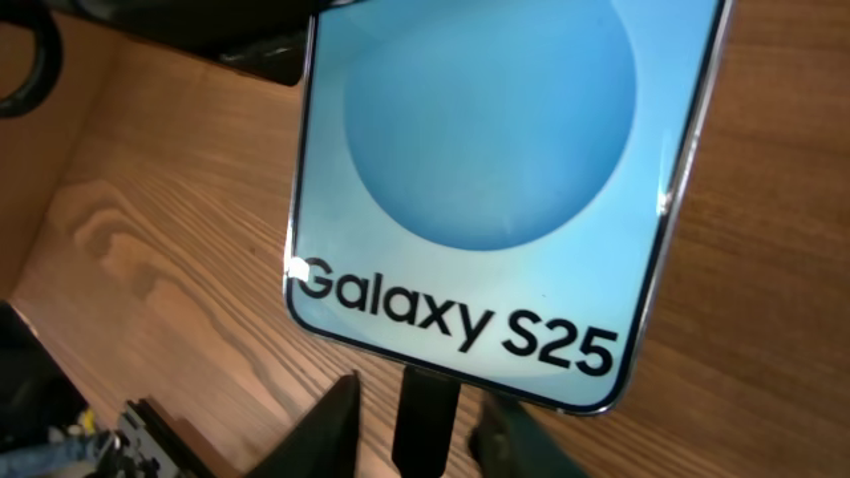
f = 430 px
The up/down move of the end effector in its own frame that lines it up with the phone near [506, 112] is 6.0 cm up.
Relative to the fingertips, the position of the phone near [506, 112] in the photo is higher.
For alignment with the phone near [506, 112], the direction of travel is right.
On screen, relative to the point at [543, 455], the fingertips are higher.
